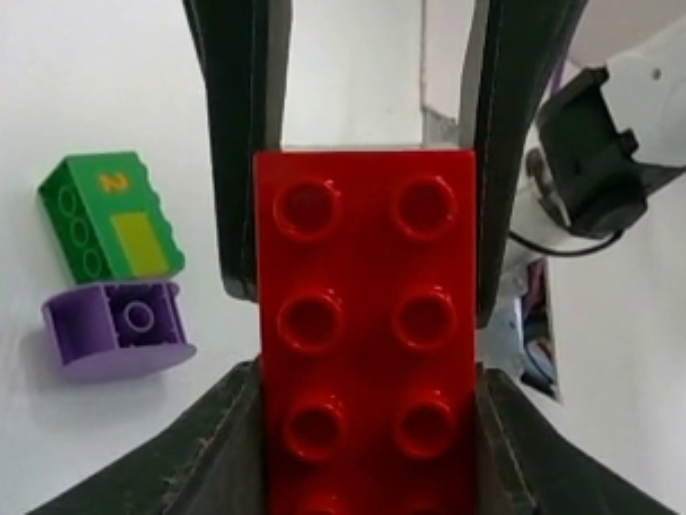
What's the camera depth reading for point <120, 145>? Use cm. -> 47 cm
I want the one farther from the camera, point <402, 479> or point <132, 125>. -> point <132, 125>
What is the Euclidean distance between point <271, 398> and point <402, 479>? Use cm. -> 2 cm
